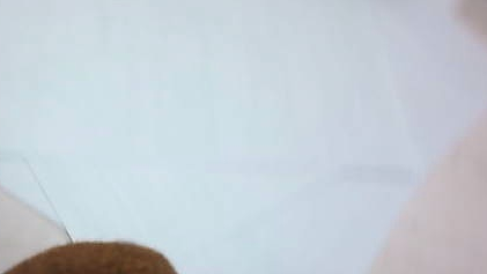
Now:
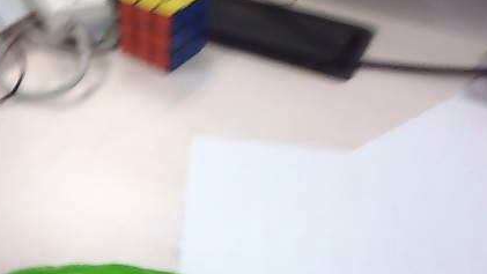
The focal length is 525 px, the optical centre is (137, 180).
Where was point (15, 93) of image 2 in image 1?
out of view
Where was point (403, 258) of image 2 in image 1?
[159, 23]
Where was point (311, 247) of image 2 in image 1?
[79, 15]
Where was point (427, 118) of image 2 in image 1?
out of view
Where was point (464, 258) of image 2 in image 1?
[210, 22]
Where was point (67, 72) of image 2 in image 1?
out of view
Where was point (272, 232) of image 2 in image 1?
[44, 1]
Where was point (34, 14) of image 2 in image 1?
out of view
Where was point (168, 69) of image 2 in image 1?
out of view
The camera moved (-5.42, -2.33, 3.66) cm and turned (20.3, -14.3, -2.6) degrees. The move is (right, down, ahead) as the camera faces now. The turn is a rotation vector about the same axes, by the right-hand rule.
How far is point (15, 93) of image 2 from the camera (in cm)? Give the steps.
In image 1: out of view, so can't triangulate
Depth ≈ 44.0 cm
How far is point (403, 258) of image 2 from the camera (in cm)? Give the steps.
In image 1: (159, 23)
Lens distortion: small
Corrected for the turn = (159, 23) rotated by (-20.3, 14.3, 2.6) degrees = (295, 216)
Shift in x = 295 - 403 = -108 px
Pixels from centre = 295 - 137 = 158 px
Depth = (focal length · move right - pixels from centre · move ahead) / shift = (525 · (-5.42) - 158 · 3.66) / (-108) = (-2845.5 - 578.28) / (-108) = -3423.78 / (-108) = 31.7 cm
